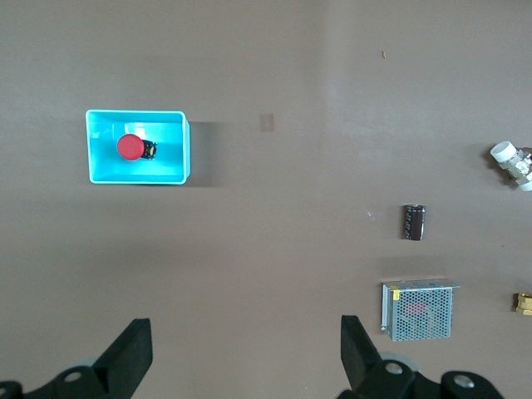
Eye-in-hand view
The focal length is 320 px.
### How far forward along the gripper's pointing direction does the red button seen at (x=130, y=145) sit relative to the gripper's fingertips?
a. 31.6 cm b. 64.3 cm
a.

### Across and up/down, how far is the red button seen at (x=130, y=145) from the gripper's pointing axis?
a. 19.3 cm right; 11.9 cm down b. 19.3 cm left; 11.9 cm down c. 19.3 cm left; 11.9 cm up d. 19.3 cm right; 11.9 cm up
c.

